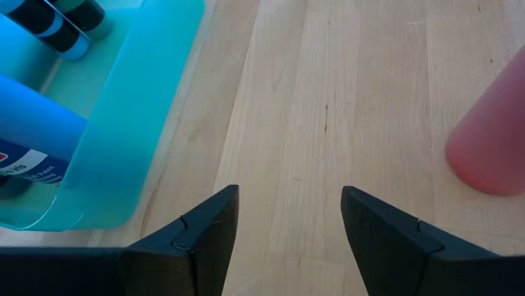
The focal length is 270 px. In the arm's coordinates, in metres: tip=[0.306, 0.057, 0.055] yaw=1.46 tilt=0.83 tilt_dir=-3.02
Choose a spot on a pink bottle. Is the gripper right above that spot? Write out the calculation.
Pink bottle: pixel (486, 145)
Where the gripper would land: (306, 224)
Offset right in the image: about 0.090 m
Offset up in the image: about 0.025 m
Image right, in the arm's axes = (cos(yaw), sin(yaw)) = (cos(1.46), sin(1.46)) = (0.111, 0.994)
Image up, in the arm's axes = (-sin(yaw), cos(yaw)) = (-0.994, 0.111)
Move = offset right * image right + offset up * image up = 0.090 * (0.111, 0.994) + 0.025 * (-0.994, 0.111) = (-0.015, 0.092) m
Target = tip + move = (0.306, 0.057) + (-0.015, 0.092) = (0.291, 0.149) m
Length of the move = sqrt((-0.015)^2 + 0.092^2) = 0.093 m
Lined up (within 0.02 m)? 0.093 >= 0.02, so no
